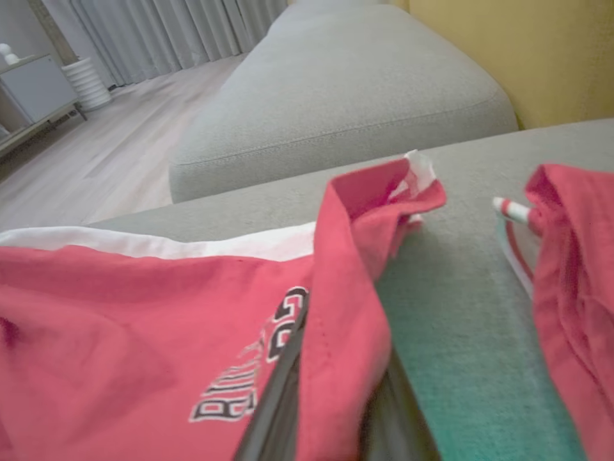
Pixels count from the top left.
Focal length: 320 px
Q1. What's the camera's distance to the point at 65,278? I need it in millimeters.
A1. Estimated at 178 mm.

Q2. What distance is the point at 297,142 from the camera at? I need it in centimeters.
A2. Roughly 47.7 cm from the viewpoint.

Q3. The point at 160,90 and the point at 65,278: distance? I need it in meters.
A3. 3.078 m or so.

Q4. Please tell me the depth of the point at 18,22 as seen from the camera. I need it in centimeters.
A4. 257.6 cm from the camera.

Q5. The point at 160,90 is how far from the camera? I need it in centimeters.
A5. Roughly 281.0 cm.

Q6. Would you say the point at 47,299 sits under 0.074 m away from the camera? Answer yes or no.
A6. no

